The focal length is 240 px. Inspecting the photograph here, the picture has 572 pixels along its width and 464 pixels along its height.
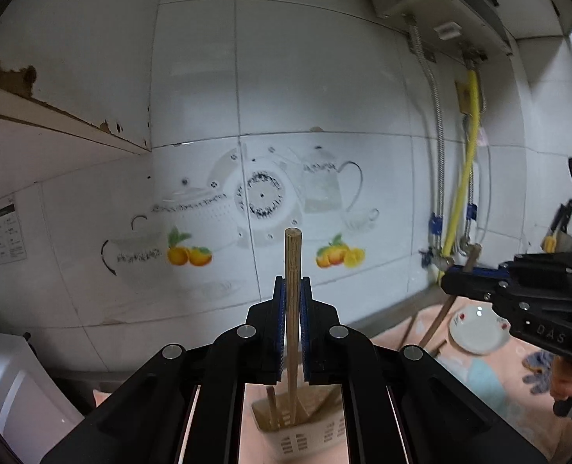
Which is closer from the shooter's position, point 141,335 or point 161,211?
point 161,211

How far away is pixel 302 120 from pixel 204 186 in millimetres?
172

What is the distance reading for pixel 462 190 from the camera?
41.7 cm

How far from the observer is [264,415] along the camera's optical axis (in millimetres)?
249

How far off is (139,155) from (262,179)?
0.18 meters

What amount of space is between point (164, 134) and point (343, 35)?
0.34m

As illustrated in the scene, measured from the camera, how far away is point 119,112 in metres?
0.15

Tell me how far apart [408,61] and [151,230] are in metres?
0.57

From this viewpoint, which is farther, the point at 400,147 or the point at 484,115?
the point at 484,115

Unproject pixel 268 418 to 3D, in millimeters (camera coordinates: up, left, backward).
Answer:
(-245, 25, -247)

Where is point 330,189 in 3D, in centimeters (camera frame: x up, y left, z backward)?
(6.7, -7.1, -37.1)

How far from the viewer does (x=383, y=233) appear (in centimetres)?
42.9

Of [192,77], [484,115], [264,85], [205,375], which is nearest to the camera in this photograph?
[205,375]

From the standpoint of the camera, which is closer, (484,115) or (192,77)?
(192,77)

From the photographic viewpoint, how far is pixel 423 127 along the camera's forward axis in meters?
0.41

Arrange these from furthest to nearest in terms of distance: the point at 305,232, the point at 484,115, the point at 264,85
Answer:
the point at 484,115
the point at 305,232
the point at 264,85

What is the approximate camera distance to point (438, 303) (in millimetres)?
512

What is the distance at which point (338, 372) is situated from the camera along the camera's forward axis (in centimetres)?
6.7

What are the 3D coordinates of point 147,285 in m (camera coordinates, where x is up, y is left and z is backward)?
(-0.081, 0.205, -0.310)

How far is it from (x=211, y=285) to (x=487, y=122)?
2.551 ft

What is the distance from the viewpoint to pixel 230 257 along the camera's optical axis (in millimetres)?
343

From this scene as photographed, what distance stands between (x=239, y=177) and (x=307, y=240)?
14.2 cm

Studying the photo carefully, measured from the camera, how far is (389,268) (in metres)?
0.46
